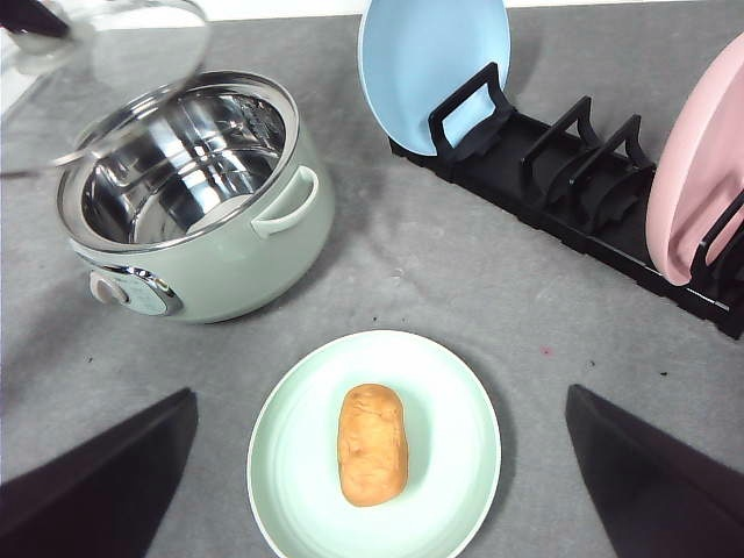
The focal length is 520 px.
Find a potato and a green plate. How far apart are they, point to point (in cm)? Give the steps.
Potato: pixel (372, 444), depth ≈ 38.0 cm
Green plate: pixel (453, 434), depth ≈ 41.7 cm
Difference across the image ≈ 6.4 cm
Depth difference = 41.7 − 38.0 = 3.7 cm
Distance = √(difference across the image² + depth difference²) = √(6.4² + 3.7²) = 7.4 cm
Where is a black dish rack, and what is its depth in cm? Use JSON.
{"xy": [558, 174], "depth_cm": 52.6}
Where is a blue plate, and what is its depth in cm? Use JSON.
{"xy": [430, 70], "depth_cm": 56.9}
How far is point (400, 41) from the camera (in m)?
0.539
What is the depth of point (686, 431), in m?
0.393
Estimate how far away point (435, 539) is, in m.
0.379
